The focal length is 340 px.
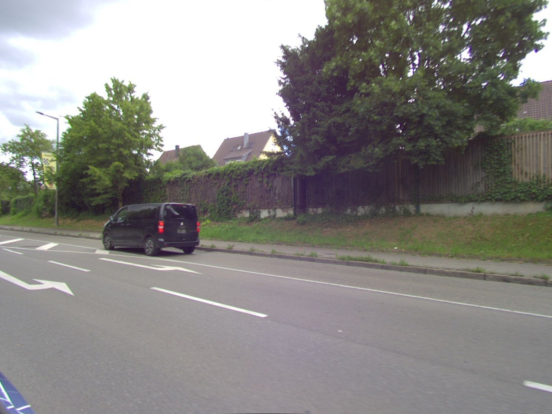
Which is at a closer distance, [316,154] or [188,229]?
[188,229]

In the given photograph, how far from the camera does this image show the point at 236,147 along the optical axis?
182 ft

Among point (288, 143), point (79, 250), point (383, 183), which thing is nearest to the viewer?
point (79, 250)

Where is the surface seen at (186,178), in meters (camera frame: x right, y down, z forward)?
(-6.30, -1.96, 23.95)

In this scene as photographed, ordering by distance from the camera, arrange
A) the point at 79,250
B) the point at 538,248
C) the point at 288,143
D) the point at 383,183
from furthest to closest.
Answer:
the point at 288,143, the point at 383,183, the point at 79,250, the point at 538,248

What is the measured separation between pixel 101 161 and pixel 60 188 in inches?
395

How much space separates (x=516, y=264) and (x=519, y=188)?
14.9 ft

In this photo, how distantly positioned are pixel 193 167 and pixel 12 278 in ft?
69.3

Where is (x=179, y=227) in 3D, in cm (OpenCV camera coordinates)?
(-316, 66, 1125)

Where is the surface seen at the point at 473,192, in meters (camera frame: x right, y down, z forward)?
(7.89, -0.57, 13.89)

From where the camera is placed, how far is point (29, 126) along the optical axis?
4447 centimetres

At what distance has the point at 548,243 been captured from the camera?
10.6 meters

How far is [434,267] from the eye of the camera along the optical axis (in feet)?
29.9

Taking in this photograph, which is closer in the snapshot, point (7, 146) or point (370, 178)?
point (370, 178)

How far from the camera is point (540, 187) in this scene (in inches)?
489

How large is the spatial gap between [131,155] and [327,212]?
17404 millimetres

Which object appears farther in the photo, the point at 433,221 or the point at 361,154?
the point at 361,154

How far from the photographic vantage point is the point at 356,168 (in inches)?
583

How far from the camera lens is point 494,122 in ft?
40.1

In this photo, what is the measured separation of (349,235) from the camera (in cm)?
1476

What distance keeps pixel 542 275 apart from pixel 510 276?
0.61 metres

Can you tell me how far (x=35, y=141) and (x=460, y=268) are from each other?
50.5 meters

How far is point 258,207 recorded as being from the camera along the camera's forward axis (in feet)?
64.7
